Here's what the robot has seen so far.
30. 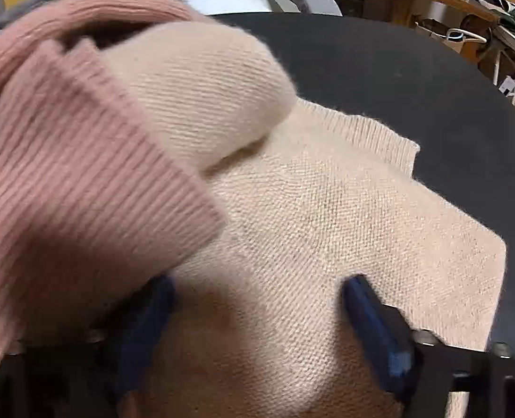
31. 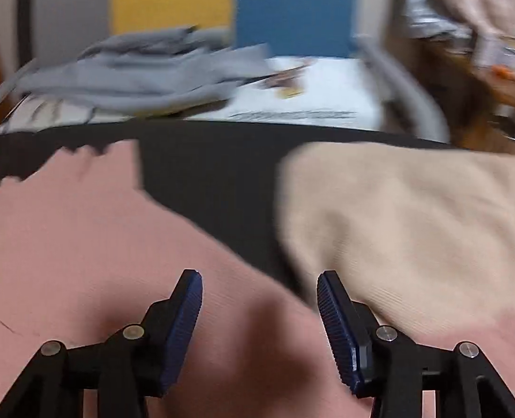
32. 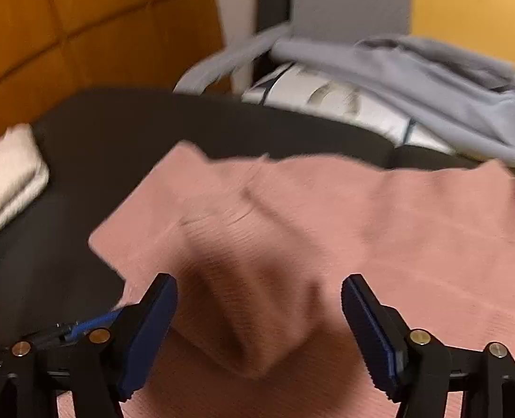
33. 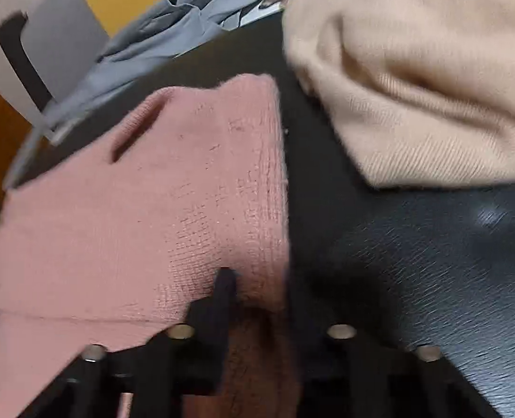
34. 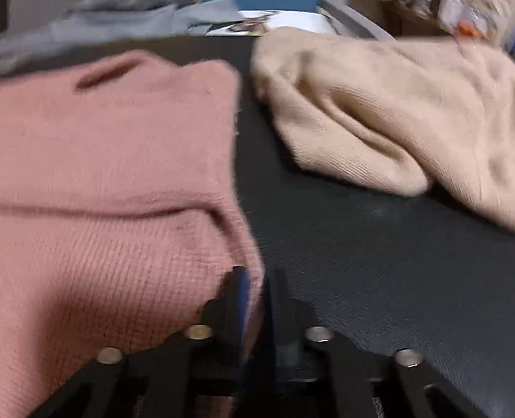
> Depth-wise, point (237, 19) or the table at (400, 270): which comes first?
The table at (400, 270)
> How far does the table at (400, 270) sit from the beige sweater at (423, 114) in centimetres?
12.1 cm
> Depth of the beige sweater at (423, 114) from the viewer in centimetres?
18.7 cm
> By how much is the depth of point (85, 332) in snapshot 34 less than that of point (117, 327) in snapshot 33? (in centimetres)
4.6 cm
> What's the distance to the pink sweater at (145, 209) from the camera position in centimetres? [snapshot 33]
18.5 cm
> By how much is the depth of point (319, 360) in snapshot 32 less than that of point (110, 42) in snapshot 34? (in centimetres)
19.0 cm
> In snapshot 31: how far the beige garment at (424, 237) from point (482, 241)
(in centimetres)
5.9 cm
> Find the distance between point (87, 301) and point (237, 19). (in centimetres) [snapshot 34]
70.7 cm
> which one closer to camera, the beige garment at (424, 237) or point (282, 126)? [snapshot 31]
The beige garment at (424, 237)
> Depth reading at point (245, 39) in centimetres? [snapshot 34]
35.4 cm
